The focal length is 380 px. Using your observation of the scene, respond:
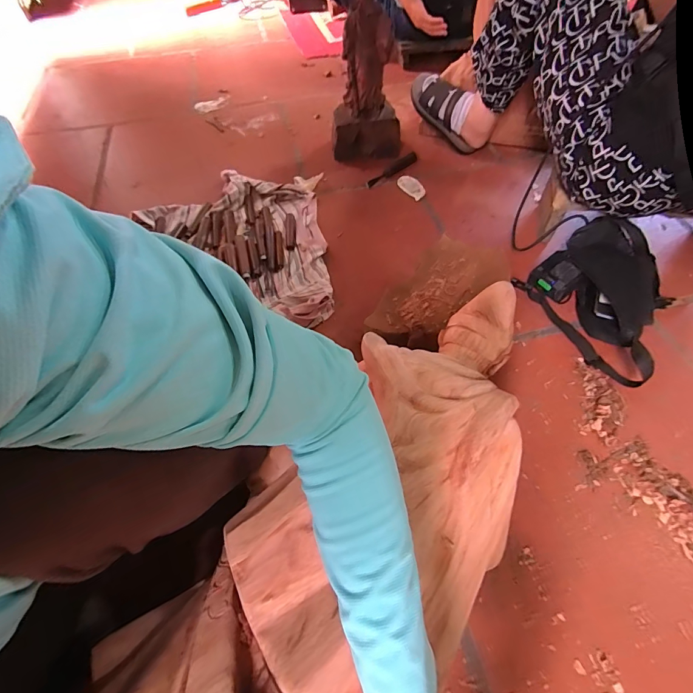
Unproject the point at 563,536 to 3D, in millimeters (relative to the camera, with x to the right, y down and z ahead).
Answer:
(286, 250, 494)

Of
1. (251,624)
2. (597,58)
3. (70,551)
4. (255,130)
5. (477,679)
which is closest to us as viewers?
(70,551)

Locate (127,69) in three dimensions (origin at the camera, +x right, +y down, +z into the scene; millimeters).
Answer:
(-899, -1137, 1550)

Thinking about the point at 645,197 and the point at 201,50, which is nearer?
the point at 645,197

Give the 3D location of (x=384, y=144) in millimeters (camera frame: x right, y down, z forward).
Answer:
(101, -536, 998)

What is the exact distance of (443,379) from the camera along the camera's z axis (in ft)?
1.306

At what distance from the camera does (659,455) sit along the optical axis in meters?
0.555

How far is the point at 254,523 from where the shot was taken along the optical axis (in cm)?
28.6

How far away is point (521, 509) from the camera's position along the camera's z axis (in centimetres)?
51.4

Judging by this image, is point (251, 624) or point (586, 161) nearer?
point (251, 624)

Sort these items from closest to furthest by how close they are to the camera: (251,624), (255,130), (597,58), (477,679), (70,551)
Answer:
(70,551), (251,624), (477,679), (597,58), (255,130)

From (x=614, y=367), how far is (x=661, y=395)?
0.249 feet

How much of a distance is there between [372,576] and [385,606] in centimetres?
1.5

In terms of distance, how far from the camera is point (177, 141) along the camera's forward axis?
1.216 metres

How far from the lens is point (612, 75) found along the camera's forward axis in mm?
590

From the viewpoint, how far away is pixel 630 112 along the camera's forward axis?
581 mm

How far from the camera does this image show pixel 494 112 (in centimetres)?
91.6

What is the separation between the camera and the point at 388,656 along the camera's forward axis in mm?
193

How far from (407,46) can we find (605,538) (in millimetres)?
1610

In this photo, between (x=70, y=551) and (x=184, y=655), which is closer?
(x=70, y=551)

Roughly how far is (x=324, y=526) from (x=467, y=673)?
0.359 metres

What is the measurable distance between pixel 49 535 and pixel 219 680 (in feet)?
0.598

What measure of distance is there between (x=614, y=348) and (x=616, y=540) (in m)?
0.319
